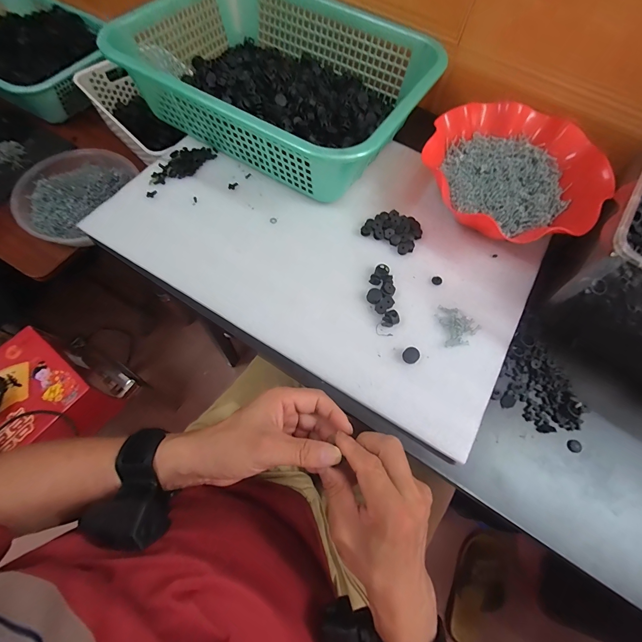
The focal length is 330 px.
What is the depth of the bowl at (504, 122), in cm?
43.0
